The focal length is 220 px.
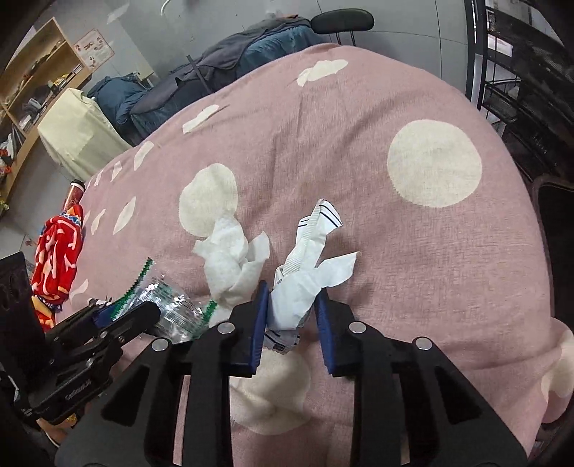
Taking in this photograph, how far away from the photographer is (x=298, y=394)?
0.091m

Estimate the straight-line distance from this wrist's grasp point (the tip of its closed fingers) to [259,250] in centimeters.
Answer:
5.1

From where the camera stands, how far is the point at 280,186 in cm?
17.6

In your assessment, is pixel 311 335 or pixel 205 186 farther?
pixel 205 186

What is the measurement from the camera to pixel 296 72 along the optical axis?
22.0 cm

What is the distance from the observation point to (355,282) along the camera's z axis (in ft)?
0.406

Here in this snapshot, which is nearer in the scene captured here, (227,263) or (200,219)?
(227,263)

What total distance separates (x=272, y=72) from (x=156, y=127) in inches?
59.91

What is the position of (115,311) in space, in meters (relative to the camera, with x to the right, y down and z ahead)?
(-0.142, 0.064, 0.128)

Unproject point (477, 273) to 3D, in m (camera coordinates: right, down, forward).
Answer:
(0.090, 0.020, 0.077)

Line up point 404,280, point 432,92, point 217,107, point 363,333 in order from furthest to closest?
point 217,107
point 432,92
point 404,280
point 363,333

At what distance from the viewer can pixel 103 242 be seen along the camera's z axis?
0.280m

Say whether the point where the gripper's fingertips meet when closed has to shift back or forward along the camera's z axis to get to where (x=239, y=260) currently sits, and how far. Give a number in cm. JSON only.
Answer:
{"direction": "forward", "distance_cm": 2.6}

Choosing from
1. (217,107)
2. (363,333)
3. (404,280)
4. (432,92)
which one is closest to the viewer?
(363,333)

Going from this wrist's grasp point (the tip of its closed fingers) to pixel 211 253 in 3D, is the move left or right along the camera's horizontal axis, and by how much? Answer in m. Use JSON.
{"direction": "left", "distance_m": 0.062}

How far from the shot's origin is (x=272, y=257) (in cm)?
16.6

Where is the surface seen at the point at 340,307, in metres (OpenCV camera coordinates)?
(0.022, 0.033, 0.090)

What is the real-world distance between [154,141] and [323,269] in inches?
17.79

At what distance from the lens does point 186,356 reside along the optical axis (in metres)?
0.064

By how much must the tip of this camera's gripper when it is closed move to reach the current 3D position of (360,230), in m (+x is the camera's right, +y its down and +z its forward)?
(0.042, -0.038, 0.006)

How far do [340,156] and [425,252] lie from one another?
8.7 cm

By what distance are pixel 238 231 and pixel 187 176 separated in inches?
3.94

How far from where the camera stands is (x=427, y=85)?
14.1cm

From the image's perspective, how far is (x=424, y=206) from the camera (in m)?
0.107

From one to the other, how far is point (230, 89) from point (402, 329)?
36.6 cm

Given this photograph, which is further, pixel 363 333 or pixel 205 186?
pixel 205 186

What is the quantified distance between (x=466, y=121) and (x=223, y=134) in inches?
9.22
